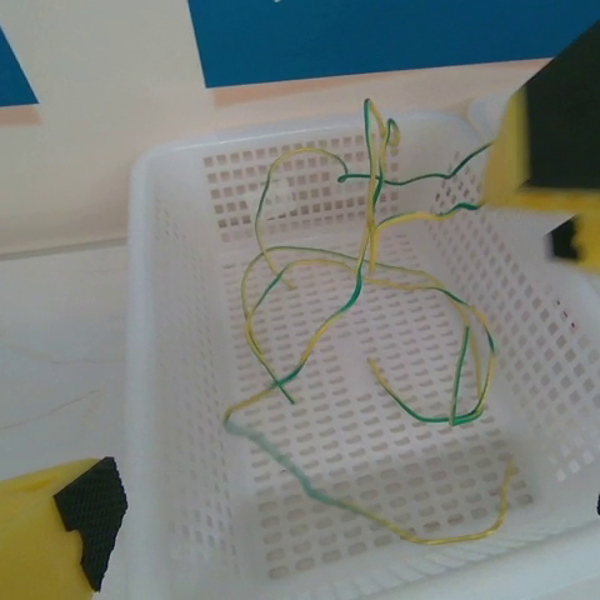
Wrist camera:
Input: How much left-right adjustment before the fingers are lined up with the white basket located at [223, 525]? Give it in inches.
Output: Roughly 2.9 inches to the left.
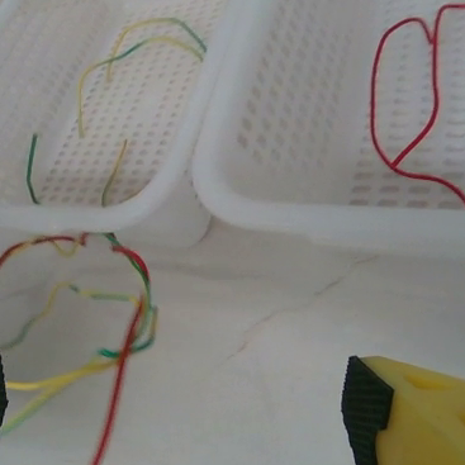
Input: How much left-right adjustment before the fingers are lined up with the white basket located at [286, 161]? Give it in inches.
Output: Roughly 2.5 inches to the right.
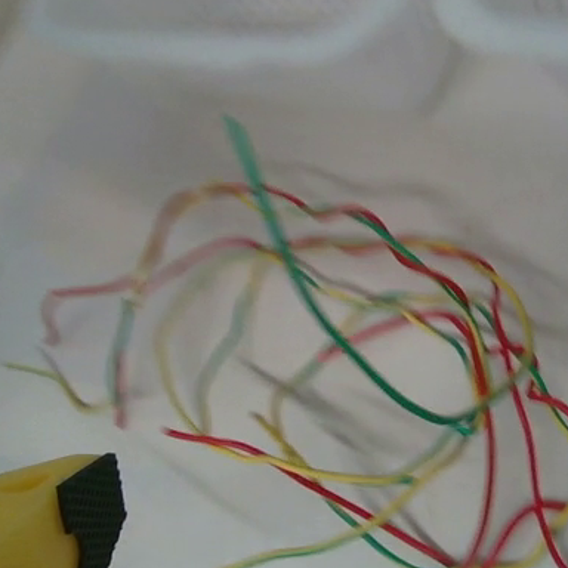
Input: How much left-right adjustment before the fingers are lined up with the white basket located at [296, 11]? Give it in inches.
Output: Roughly 1.6 inches to the left.
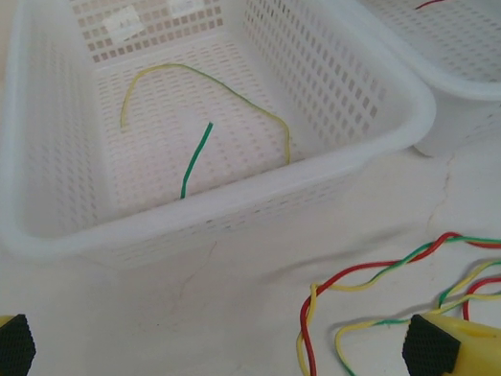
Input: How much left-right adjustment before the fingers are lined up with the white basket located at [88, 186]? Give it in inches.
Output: Roughly 4.1 inches to the left.
